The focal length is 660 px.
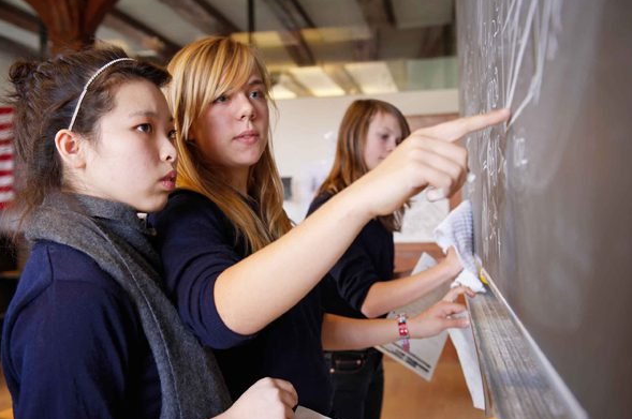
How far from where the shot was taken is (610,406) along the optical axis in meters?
0.36

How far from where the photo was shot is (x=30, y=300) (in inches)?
30.8

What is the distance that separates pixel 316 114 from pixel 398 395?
254cm

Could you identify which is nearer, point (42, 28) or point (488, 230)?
point (488, 230)

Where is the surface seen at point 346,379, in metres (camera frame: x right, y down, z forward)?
(0.09, 0.52, 1.98)

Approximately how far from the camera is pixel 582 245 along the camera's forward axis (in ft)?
1.40

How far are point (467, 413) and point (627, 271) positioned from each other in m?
4.21

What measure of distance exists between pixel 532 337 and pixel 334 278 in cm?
119

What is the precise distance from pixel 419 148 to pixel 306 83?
18.5ft

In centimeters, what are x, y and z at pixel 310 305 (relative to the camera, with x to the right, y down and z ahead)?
(-1, 17, 117)

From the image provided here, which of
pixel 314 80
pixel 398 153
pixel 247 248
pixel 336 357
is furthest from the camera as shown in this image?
pixel 314 80

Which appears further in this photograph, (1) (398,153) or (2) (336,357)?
(2) (336,357)

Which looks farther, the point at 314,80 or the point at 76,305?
the point at 314,80

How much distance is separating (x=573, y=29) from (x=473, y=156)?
1.29 metres

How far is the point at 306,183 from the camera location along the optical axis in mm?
5828

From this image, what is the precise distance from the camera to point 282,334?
1.05 meters

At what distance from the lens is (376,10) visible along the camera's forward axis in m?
6.49

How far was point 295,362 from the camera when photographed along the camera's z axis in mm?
1050

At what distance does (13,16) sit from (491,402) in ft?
23.0

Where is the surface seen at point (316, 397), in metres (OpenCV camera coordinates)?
(0.00, 0.31, 1.08)

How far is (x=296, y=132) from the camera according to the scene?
584 centimetres

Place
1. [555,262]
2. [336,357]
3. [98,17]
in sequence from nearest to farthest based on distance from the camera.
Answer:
[555,262] → [336,357] → [98,17]

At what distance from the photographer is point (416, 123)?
5.53 metres
